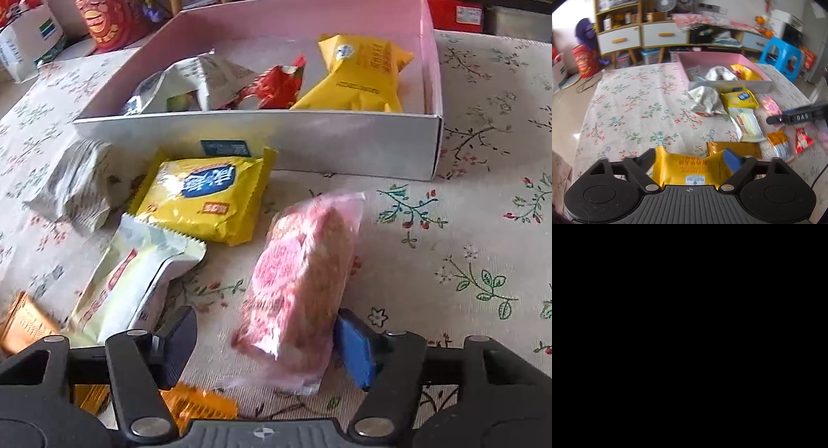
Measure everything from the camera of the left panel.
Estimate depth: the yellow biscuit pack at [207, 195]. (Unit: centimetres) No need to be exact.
20 centimetres

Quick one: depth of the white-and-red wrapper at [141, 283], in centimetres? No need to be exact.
18 centimetres

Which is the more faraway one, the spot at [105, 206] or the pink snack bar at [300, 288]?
The spot at [105, 206]

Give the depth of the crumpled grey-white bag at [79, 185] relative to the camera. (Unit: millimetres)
219 millimetres

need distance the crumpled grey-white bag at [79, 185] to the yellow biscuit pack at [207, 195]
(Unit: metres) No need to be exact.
0.09 metres

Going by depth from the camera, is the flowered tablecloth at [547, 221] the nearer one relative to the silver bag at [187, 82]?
Yes

